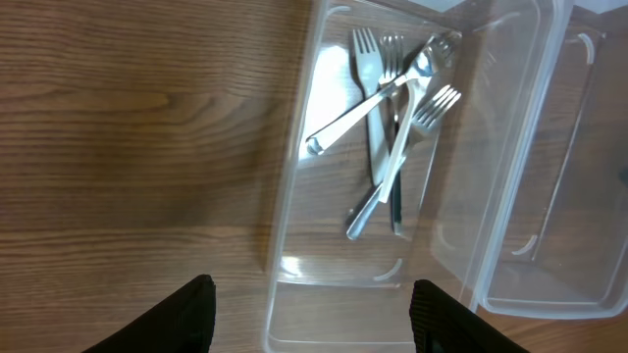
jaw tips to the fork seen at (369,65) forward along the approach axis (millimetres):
261
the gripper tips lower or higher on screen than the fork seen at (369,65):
lower
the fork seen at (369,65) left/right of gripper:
right
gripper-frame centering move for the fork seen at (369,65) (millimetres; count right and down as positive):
(54, -34)
